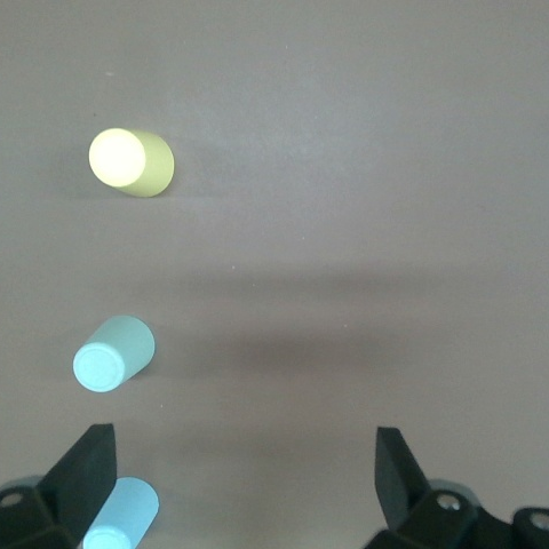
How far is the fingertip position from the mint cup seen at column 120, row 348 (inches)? roughly 13.9 inches
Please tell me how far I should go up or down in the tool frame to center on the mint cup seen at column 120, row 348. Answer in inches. 2.1 inches down
